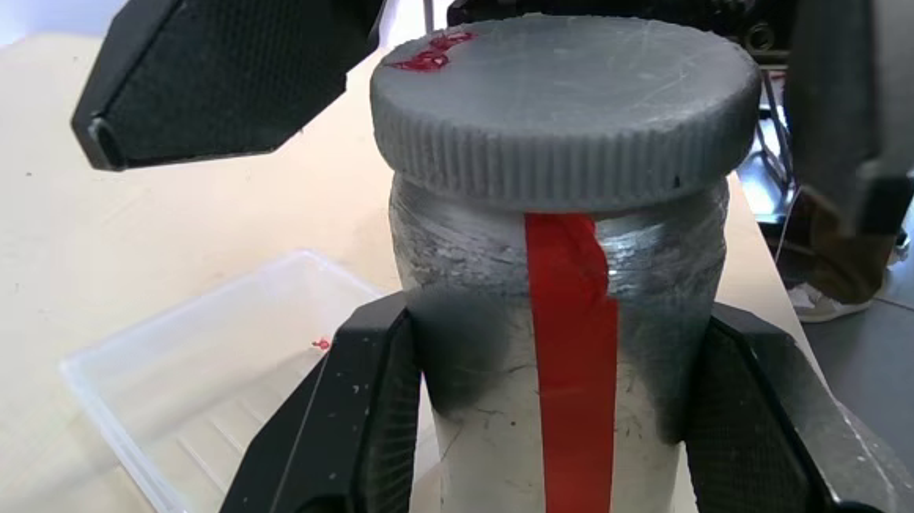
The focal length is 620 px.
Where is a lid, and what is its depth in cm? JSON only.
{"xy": [562, 109], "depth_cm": 6.6}
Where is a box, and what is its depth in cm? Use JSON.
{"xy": [189, 395], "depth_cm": 26.9}
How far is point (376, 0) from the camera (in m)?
0.107
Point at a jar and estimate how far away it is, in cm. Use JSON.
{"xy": [559, 428], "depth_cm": 7.8}
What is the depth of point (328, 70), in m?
0.099
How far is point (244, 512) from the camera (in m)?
0.060
